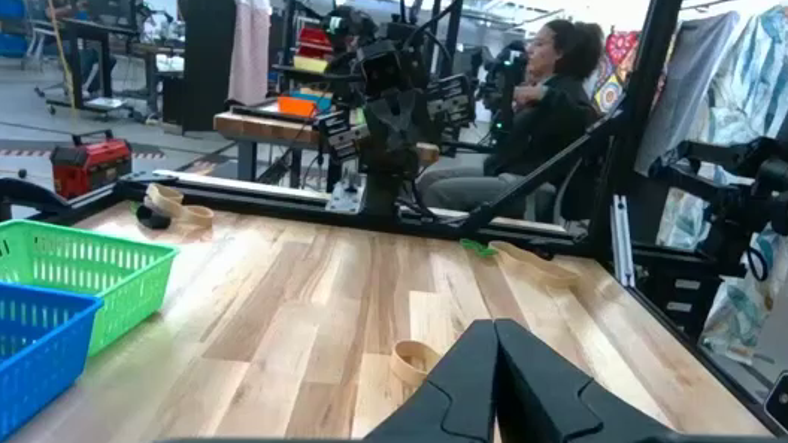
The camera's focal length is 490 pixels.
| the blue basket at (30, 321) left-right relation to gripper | Left |
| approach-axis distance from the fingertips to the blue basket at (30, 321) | 20 cm |
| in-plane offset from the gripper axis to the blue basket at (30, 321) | Left by 30 cm and down by 10 cm |
